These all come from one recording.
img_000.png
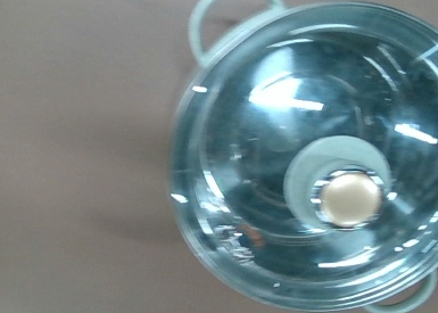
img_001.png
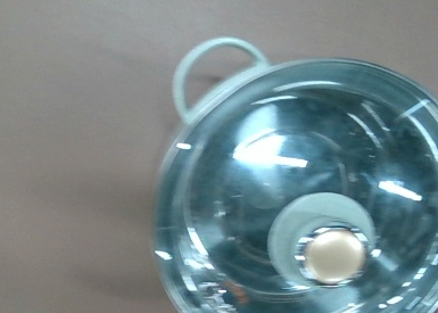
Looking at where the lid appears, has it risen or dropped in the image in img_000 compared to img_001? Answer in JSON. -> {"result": "risen"}
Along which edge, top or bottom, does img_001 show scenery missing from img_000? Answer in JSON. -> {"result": "top"}
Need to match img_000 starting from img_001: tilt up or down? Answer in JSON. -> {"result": "down"}
